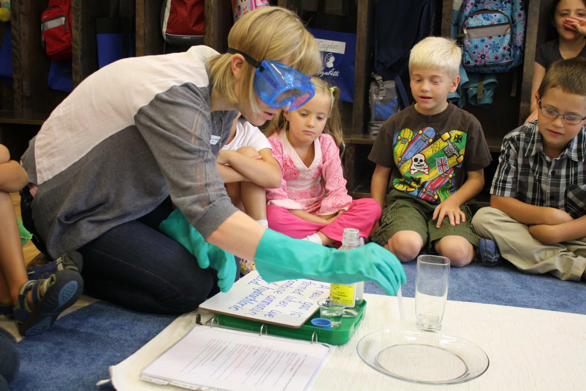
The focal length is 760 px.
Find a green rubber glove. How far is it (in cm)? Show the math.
Position in the image: (327, 262)
Edge pixels: (256, 254), (404, 272)
Size in the image = √((404 − 256)² + (272 − 254)²) = 149 px
Real size ≈ 28.0 cm
Distance from the camera = focal length × real size ÷ size in the image = 760 × 28.0 ÷ 149 = 142.8 cm
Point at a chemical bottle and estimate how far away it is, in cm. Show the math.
Position in the image: (351, 289)
Edge pixels: (348, 316), (350, 228)
Size in the image = √((350 − 348)² + (316 − 228)²) = 88 px
Real size ≈ 18.6 cm
Distance from the camera = focal length × real size ÷ size in the image = 760 × 18.6 ÷ 88 = 160.6 cm
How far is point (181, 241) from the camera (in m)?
1.835
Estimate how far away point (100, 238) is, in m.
1.763
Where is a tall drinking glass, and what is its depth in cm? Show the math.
Position in the image: (430, 291)
Edge pixels: (428, 329), (433, 255)
Size in the image = √((433 − 428)² + (329 − 255)²) = 74 px
Real size ≈ 15.5 cm
Distance from the camera = focal length × real size ÷ size in the image = 760 × 15.5 ÷ 74 = 159.2 cm
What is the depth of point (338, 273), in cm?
143.1
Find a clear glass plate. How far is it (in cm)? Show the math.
Position in the image: (423, 356)
Edge pixels: (356, 348), (487, 365)
Size in the image = √((487 − 356)² + (365 − 348)²) = 132 px
Real size ≈ 25.8 cm
Distance from the camera = focal length × real size ÷ size in the image = 760 × 25.8 ÷ 132 = 148.5 cm
